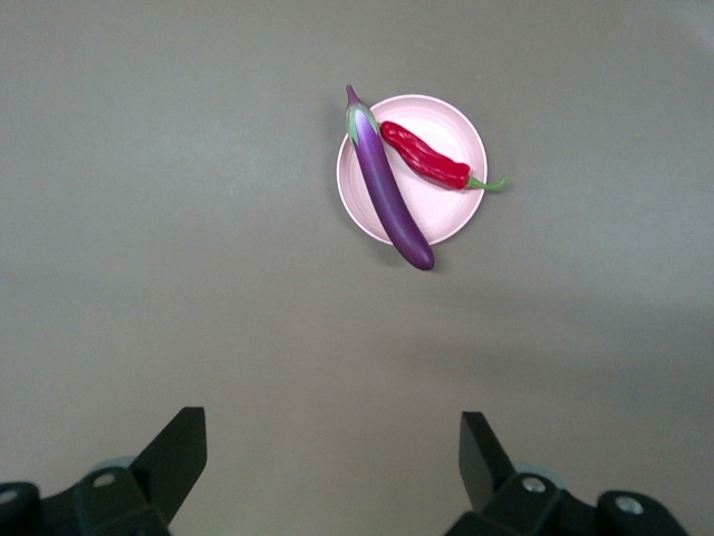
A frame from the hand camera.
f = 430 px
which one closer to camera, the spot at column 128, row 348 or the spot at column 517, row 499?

spot at column 517, row 499

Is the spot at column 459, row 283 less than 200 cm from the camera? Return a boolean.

true

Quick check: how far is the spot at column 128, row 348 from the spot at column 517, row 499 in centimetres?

66.2

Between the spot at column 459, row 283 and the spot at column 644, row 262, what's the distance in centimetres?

25.9

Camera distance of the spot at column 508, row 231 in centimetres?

60.2

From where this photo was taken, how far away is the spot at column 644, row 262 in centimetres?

60.0

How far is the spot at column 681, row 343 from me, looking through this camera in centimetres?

60.9

